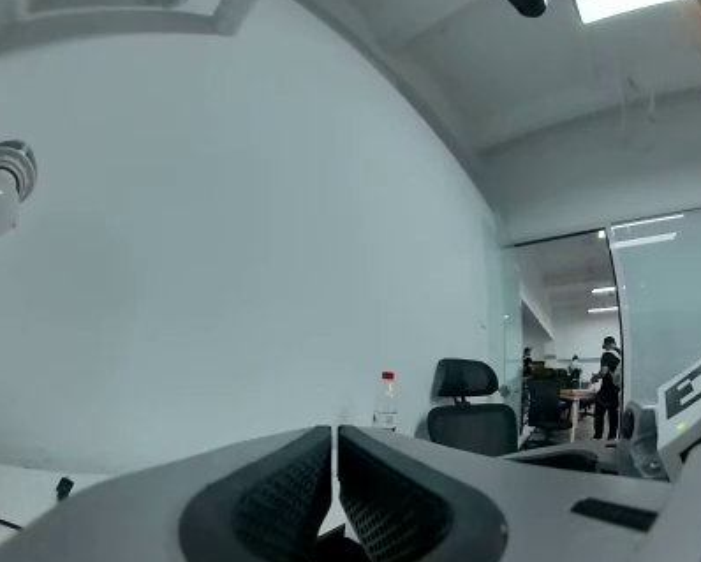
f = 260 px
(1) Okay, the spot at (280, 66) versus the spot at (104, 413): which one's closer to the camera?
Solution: The spot at (104, 413)
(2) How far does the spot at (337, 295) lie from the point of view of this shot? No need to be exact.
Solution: 76cm
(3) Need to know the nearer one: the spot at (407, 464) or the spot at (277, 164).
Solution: The spot at (407, 464)
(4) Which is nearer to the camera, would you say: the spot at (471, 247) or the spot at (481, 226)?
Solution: The spot at (471, 247)
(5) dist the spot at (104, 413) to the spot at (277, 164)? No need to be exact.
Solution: 69cm
